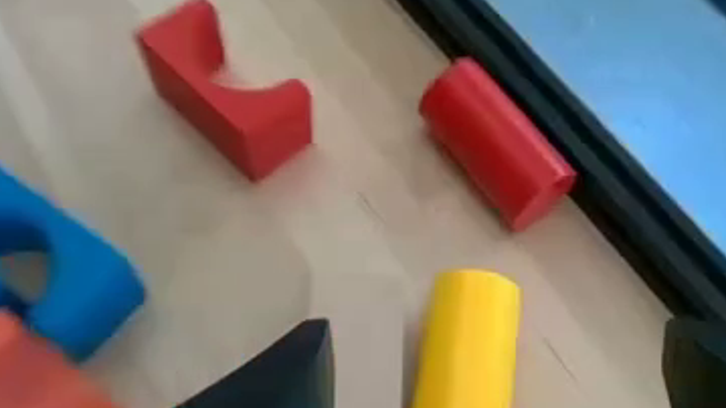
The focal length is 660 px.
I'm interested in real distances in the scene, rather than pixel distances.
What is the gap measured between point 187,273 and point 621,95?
1353 mm

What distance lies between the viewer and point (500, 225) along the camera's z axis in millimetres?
245

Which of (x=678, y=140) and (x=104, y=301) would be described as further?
(x=678, y=140)

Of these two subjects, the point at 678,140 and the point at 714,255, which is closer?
the point at 714,255

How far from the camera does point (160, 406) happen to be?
21.0 cm

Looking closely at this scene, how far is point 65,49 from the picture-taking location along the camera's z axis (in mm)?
279

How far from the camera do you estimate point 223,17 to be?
0.291 m

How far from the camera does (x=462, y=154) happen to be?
0.246m

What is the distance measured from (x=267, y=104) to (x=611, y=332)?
144 mm

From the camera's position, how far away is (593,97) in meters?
1.396

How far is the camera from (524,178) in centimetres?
22.7

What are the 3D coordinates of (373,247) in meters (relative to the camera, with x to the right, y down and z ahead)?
(0.004, 0.016, 0.239)

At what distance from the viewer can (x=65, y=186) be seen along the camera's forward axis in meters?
0.248

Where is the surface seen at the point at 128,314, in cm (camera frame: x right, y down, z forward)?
(-7.5, 3.6, 22.0)

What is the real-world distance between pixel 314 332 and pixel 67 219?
134 mm

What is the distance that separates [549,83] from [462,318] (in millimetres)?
109

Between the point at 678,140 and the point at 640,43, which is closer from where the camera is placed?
the point at 678,140
